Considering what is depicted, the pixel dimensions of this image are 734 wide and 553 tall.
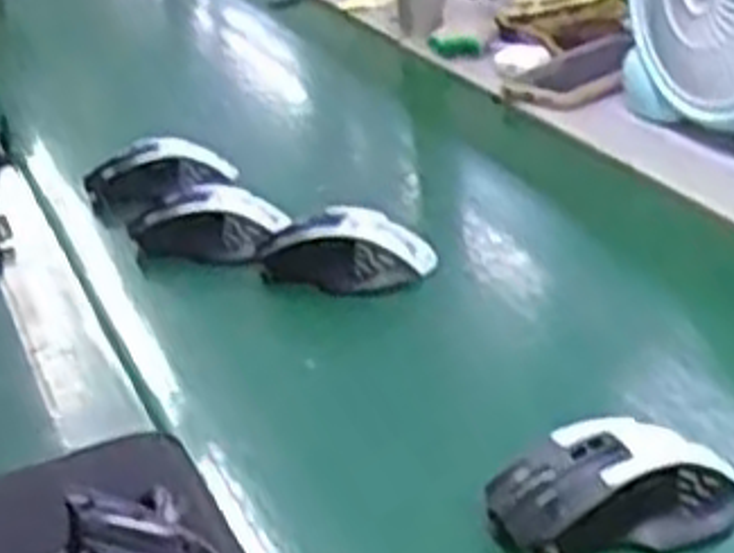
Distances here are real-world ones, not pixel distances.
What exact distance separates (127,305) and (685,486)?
457mm

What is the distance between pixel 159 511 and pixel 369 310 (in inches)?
12.48

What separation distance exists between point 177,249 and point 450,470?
0.251 meters

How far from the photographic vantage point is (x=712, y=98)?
1.050 m

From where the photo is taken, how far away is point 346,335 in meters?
0.934

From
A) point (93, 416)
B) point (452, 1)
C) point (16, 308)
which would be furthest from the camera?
point (452, 1)

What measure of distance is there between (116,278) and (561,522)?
0.468m

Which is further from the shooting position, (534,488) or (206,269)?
(206,269)

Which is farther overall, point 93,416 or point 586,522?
point 93,416

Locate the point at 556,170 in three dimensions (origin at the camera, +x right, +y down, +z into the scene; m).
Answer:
(0.166, -0.094, 1.219)

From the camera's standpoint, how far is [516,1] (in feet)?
4.879

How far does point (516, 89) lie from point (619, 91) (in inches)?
3.55

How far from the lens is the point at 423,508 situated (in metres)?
1.003

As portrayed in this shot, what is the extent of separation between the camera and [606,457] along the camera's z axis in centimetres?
63.4

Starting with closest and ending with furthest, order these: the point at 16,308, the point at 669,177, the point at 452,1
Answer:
the point at 16,308 < the point at 669,177 < the point at 452,1

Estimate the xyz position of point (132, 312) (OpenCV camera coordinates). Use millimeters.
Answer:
(-164, 25, 955)

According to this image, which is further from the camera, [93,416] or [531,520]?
[93,416]

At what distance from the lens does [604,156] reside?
1.172m

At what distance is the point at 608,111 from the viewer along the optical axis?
1.183 meters

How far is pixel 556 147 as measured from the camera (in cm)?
121.6

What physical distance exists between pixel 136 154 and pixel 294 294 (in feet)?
0.801

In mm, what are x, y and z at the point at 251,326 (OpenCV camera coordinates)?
(-79, 34, 944)

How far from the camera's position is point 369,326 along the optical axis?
927 millimetres
